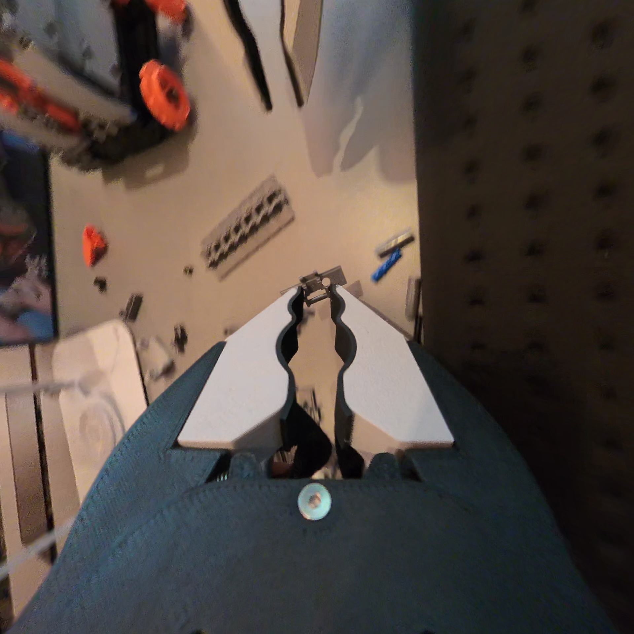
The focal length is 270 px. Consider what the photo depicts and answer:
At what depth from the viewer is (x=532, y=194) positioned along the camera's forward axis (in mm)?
121

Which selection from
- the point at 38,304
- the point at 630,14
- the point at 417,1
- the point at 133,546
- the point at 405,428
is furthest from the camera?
the point at 38,304

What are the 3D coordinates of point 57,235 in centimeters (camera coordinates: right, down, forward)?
(-31.5, -9.9, 32.4)

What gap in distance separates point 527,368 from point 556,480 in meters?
0.05

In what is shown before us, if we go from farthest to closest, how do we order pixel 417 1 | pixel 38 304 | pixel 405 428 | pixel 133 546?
pixel 38 304, pixel 417 1, pixel 405 428, pixel 133 546

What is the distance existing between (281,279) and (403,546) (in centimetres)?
17.6

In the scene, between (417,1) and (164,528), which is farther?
(417,1)

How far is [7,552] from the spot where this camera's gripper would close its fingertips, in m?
0.73

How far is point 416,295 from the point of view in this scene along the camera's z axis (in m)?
0.16

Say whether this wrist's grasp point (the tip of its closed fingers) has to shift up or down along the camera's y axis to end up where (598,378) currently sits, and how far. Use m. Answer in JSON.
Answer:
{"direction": "down", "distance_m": 0.042}

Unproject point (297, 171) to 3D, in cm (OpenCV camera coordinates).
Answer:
(-1.4, -10.4, 19.1)

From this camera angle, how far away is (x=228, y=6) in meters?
0.10

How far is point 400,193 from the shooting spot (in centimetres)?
16.4

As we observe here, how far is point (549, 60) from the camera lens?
116 mm

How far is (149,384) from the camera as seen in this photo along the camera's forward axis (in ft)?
0.89

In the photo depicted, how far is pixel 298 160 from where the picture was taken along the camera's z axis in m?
0.19

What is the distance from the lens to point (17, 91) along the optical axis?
0.589 ft

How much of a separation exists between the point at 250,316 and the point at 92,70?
19.5 centimetres

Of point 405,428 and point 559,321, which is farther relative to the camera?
point 559,321

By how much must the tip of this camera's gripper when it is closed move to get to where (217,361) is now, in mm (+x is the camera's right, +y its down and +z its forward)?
(-32, 30, -65)

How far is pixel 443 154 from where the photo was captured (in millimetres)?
137

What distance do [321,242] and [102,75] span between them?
7.50 inches

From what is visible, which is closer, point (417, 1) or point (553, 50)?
point (553, 50)

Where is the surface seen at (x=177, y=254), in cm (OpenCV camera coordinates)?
(-12.8, -5.8, 24.4)

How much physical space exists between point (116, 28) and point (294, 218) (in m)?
0.19

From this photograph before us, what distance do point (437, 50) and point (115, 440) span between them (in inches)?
16.32

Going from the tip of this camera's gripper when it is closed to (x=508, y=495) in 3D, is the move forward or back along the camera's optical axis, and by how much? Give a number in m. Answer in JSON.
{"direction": "back", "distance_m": 0.098}
